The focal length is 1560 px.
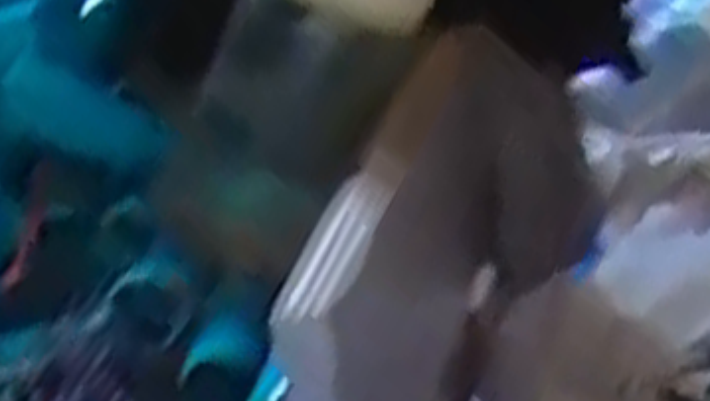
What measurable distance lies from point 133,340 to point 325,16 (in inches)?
5.59

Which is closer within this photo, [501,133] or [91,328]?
[91,328]

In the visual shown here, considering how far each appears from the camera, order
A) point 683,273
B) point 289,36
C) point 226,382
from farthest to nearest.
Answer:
1. point 683,273
2. point 289,36
3. point 226,382

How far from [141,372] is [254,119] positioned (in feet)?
0.367

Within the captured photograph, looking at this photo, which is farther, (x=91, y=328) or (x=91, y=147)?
(x=91, y=147)

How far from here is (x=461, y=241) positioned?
68.7 cm

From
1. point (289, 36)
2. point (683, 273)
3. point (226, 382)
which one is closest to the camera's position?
point (226, 382)

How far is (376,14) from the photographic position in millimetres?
579

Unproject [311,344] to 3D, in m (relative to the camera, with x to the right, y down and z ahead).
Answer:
(-0.013, 0.043, 0.464)

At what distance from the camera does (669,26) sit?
2.246 meters

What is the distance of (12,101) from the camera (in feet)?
2.171

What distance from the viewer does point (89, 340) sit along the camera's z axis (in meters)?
0.599

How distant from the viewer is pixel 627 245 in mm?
1047

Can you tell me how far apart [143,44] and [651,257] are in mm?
447

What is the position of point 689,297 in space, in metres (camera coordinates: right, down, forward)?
(0.233, 0.068, 1.076)

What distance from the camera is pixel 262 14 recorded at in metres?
0.602

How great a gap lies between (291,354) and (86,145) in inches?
9.21

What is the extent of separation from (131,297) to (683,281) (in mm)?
558

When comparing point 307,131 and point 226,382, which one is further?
point 307,131

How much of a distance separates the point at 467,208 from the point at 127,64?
18.5 cm

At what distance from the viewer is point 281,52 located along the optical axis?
62.0 cm

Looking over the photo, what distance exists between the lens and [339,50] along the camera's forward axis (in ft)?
2.108

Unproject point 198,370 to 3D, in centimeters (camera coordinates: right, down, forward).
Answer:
(-5.5, 6.0, 56.2)
